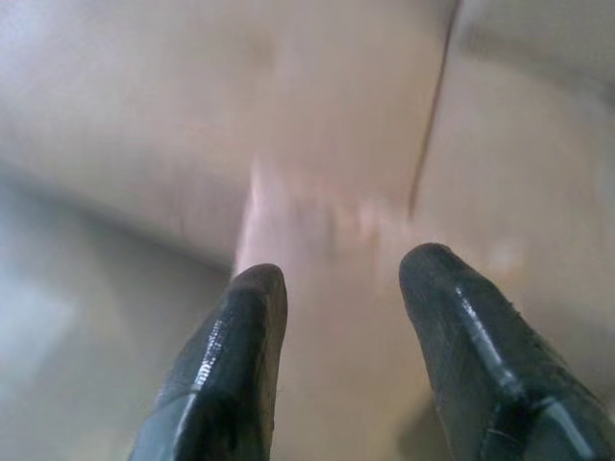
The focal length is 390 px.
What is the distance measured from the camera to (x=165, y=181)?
0.475 metres

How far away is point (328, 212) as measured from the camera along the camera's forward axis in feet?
1.101

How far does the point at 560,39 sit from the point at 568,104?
16.5cm

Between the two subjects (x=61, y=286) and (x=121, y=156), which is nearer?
(x=121, y=156)

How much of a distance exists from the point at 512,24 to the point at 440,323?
1039mm

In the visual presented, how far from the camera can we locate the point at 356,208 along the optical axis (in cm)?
34.4

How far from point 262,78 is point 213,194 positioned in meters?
0.197

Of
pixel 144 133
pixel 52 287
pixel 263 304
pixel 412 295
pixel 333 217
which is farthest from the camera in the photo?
pixel 52 287

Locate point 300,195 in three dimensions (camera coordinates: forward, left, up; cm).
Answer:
(33.9, 0.6, 3.5)

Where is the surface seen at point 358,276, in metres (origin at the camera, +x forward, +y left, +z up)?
(0.325, -0.043, -0.035)

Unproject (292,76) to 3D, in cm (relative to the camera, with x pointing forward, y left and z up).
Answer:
(56.5, 2.2, 23.5)

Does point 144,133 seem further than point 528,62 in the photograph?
No

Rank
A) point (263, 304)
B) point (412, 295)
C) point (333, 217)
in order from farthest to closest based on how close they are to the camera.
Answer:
1. point (333, 217)
2. point (412, 295)
3. point (263, 304)

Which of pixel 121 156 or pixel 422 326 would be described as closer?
pixel 422 326

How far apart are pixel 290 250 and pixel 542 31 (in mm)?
906

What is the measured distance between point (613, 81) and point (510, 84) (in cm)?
27.2

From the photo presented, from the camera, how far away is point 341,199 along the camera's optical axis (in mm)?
347

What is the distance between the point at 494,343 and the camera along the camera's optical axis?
0.199 feet

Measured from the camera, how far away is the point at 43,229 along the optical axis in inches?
33.96

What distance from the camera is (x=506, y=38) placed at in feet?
2.856

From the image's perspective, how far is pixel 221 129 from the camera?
48.9 cm

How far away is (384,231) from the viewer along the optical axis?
335 mm

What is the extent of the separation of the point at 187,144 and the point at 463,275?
450mm
